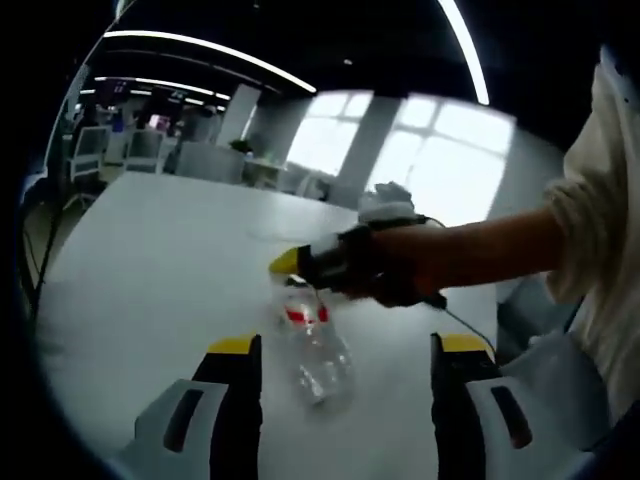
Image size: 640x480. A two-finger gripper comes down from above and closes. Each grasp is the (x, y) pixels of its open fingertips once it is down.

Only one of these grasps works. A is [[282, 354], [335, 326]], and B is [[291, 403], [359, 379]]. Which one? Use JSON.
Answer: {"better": "A", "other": "slips"}

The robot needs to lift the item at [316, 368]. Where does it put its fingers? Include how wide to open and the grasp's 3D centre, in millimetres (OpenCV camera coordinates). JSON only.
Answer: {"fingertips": [[270, 335], [338, 328]], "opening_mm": 89, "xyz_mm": [-37, 96, 225]}

